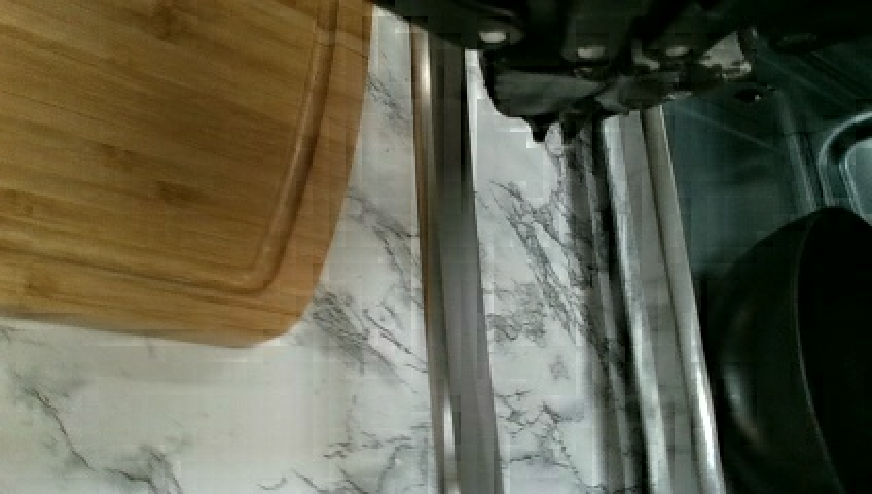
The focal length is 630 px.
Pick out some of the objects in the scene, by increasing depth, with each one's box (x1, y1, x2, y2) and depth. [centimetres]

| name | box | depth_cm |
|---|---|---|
| wooden cutting board | [0, 0, 370, 344] | 20.7 |
| black pan | [705, 208, 872, 494] | 27.0 |
| metal sink | [664, 39, 872, 303] | 42.0 |

